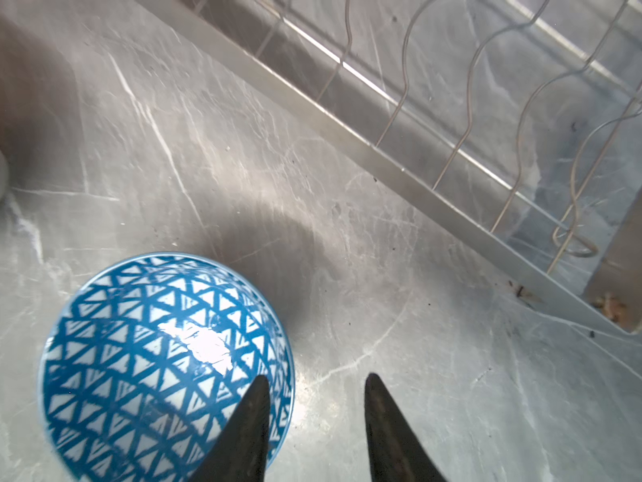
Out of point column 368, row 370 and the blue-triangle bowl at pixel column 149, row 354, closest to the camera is the blue-triangle bowl at pixel column 149, row 354.
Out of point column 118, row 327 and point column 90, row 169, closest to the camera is point column 118, row 327.
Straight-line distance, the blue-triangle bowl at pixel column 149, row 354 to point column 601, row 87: 34.3 cm.
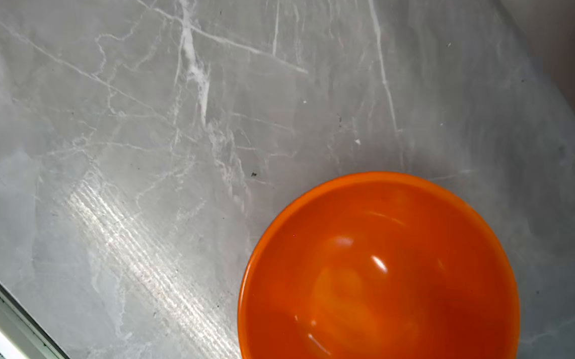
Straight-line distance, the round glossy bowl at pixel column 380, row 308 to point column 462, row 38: 14.6 cm.
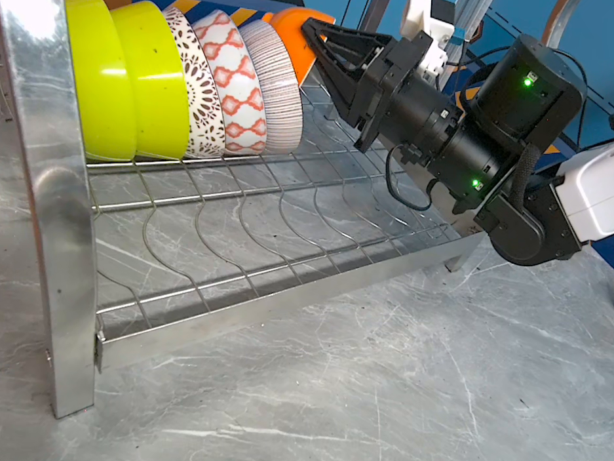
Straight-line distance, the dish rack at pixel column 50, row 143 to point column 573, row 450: 44.8 cm.
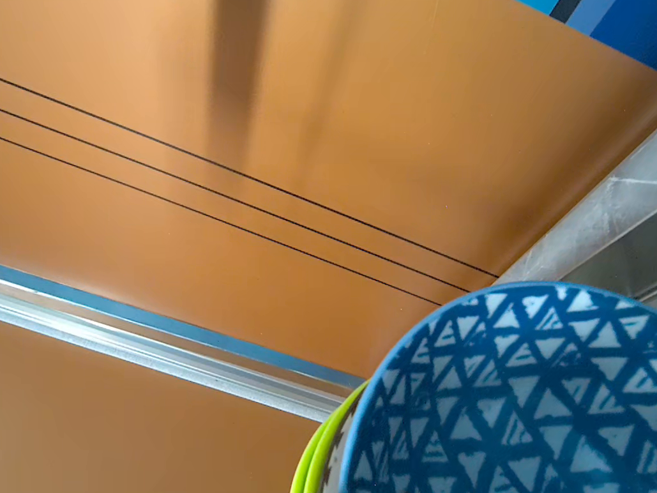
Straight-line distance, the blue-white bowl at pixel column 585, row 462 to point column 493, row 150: 22.3 cm.
